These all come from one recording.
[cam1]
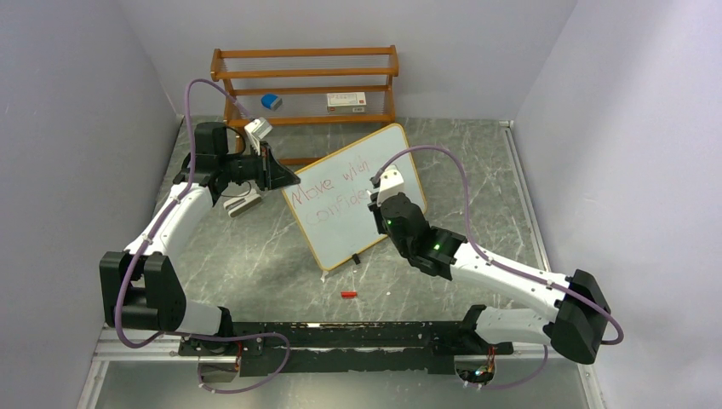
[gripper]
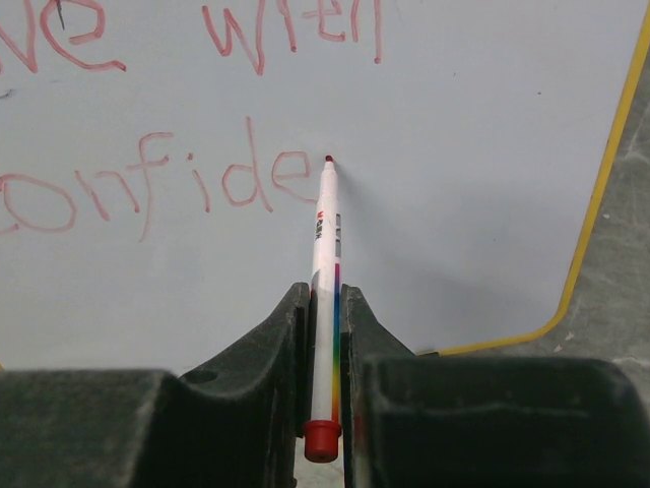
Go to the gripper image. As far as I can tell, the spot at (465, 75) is 19.4 centimeters from the camera.
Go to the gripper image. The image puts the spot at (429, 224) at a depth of 23.6 centimeters.
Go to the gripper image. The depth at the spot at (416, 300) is 26.6 centimeters.
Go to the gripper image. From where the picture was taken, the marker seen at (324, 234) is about 16.2 centimeters away.
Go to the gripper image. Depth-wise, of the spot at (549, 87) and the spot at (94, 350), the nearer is the spot at (549, 87).
